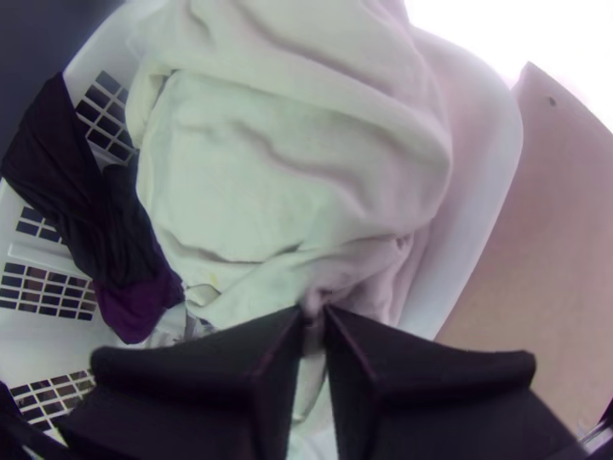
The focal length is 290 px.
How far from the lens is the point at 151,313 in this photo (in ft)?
1.188

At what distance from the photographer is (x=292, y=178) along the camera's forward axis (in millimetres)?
99

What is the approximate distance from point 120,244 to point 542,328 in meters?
0.414

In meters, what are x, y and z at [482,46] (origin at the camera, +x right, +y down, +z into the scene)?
(0.271, -0.288, 0.330)

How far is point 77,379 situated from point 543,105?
2.170 ft

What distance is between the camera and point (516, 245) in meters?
0.118

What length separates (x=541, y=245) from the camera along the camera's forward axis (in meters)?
0.116

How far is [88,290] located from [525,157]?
549 mm

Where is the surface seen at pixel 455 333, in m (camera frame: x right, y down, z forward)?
(0.068, 0.047, 0.116)

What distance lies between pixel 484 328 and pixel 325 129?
113 mm

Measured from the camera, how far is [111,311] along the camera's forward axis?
0.365m

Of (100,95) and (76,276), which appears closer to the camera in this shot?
(100,95)

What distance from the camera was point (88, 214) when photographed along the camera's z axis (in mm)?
279

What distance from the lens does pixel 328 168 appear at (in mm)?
98

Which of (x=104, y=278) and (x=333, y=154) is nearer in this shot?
(x=333, y=154)

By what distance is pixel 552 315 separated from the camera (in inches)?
4.27

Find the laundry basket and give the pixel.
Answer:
(472, 213)

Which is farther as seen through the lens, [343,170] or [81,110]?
[81,110]
